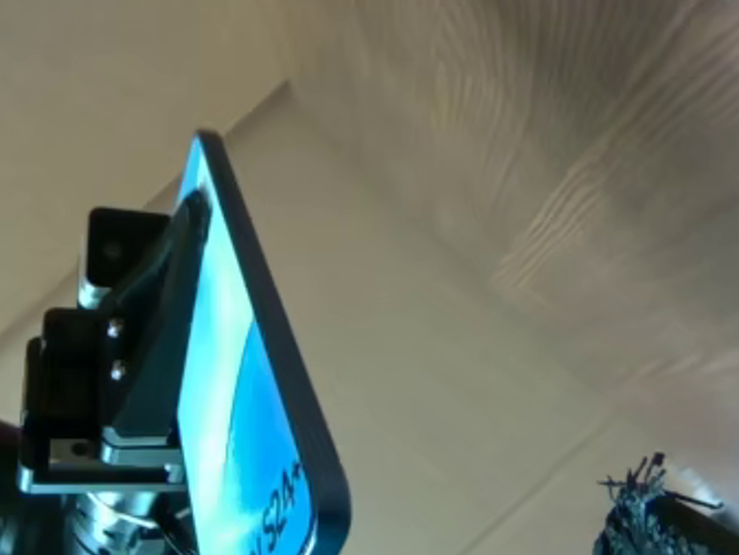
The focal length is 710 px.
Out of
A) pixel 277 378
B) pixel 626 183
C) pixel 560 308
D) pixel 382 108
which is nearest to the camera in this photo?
pixel 277 378

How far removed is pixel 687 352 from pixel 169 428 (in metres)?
0.481

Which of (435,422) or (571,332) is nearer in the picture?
(571,332)

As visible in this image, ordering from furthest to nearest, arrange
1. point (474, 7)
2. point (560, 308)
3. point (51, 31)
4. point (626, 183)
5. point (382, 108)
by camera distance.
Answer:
point (560, 308), point (382, 108), point (51, 31), point (626, 183), point (474, 7)

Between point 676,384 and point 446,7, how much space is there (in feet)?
1.349

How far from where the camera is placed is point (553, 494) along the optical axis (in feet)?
3.056

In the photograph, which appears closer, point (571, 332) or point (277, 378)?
point (277, 378)

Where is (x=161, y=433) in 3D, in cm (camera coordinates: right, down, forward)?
(-6.7, 5.0, 22.4)

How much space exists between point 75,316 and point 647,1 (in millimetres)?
266

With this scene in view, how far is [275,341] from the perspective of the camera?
155 mm

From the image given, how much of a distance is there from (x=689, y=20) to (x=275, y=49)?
657 mm

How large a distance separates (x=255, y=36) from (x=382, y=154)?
208 millimetres

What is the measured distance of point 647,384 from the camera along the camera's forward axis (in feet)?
2.433

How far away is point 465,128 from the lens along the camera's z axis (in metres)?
0.587

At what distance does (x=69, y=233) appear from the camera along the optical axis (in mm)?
857

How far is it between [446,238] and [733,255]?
1.756ft

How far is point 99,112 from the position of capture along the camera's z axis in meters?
0.714

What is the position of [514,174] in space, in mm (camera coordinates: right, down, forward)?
(111, -82, 584)

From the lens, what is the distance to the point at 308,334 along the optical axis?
98.9 cm

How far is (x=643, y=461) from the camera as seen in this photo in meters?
0.934

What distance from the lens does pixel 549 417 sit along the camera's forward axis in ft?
3.112

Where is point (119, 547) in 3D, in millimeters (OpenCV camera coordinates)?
(-97, 105, 268)
